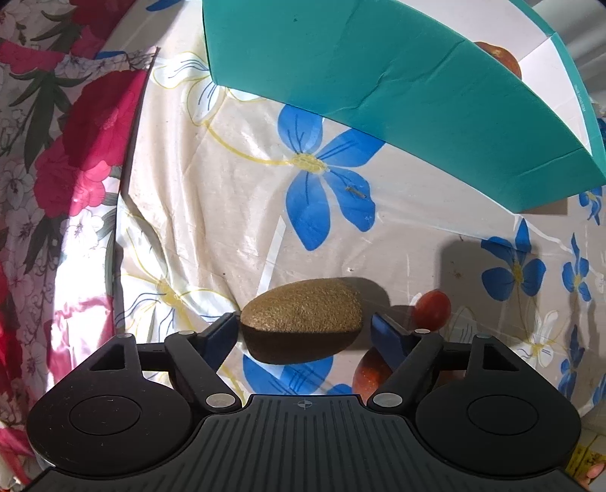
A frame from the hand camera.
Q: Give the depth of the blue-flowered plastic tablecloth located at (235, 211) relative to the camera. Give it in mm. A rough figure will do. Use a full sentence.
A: The blue-flowered plastic tablecloth located at (235, 211) has a depth from the camera of 168 mm.
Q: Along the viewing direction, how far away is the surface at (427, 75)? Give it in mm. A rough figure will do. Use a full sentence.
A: In camera coordinates, the surface at (427, 75) has a depth of 115 mm.
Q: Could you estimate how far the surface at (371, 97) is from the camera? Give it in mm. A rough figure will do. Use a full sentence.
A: Seen from the camera, the surface at (371, 97) lies at a depth of 148 mm.
